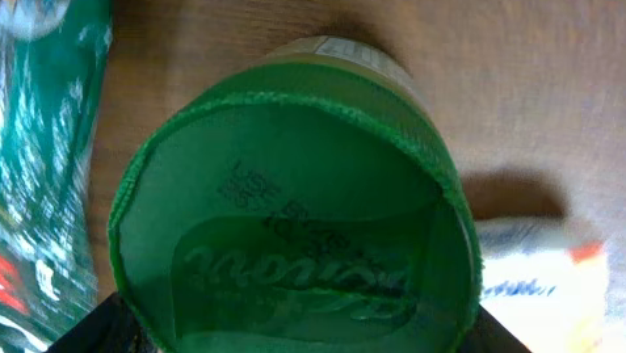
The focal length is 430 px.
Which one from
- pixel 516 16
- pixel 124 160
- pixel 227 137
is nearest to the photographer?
pixel 227 137

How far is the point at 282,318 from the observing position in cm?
7.3

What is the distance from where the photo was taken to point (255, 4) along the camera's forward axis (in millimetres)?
138

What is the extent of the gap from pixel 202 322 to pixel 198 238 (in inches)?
0.62

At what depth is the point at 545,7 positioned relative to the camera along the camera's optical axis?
130 mm

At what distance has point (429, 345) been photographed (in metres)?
0.07

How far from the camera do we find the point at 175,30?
14.4cm

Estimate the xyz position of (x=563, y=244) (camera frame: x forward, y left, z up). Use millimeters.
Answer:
(139, -78, -21)

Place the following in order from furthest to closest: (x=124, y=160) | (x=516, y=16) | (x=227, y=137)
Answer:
1. (x=124, y=160)
2. (x=516, y=16)
3. (x=227, y=137)

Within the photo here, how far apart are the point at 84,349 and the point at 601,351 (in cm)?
18.6

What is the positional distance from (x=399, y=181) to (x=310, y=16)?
0.09 m

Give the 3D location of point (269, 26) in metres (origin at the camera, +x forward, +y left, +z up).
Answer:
(0.140, 0.015, 0.050)

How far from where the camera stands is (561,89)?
0.14 metres

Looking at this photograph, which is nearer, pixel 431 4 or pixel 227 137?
pixel 227 137

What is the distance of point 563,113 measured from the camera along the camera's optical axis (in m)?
0.14

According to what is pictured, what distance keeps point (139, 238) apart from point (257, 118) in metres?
0.03

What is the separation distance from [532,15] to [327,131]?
4.01 inches

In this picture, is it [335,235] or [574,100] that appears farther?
[574,100]

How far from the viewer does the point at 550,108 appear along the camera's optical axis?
0.14 metres

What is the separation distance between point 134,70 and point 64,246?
77mm

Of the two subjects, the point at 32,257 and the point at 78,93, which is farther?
the point at 32,257

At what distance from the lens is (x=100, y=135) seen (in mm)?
162

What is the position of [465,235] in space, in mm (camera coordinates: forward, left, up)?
(64, -22, -9)
